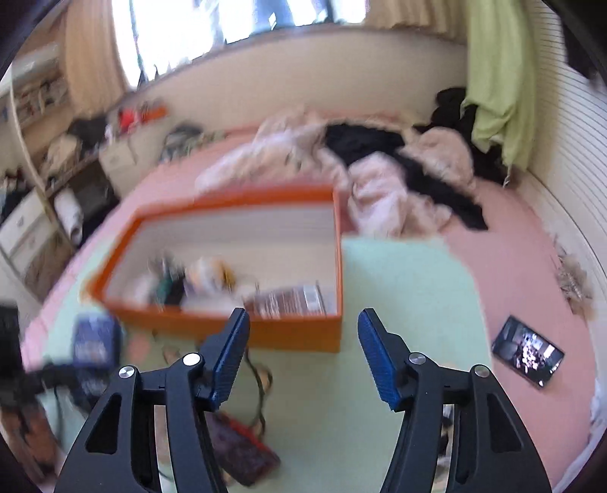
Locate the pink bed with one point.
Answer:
(531, 273)

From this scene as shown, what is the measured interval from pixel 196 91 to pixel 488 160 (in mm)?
1512

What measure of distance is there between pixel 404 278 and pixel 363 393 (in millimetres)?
115

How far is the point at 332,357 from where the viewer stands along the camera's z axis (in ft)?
0.560

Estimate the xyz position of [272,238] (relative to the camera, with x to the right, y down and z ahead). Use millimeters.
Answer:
(-31, -16, 249)

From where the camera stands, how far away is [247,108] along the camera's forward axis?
1103 millimetres

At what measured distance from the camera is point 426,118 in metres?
0.955

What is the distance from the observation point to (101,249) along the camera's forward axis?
0.321 metres

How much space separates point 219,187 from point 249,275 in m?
0.329

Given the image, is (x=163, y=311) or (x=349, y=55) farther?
(x=349, y=55)

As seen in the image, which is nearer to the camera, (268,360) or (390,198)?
(268,360)

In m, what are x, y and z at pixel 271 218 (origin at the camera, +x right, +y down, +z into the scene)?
(-0.031, -0.037, 0.236)

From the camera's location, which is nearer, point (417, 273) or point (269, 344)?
point (269, 344)

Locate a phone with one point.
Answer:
[527,352]

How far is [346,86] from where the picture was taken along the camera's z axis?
94.2 cm

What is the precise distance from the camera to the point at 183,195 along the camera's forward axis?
0.788 metres

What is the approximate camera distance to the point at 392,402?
6.1 centimetres

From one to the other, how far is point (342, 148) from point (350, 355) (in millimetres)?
635

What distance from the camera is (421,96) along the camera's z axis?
87.5 cm
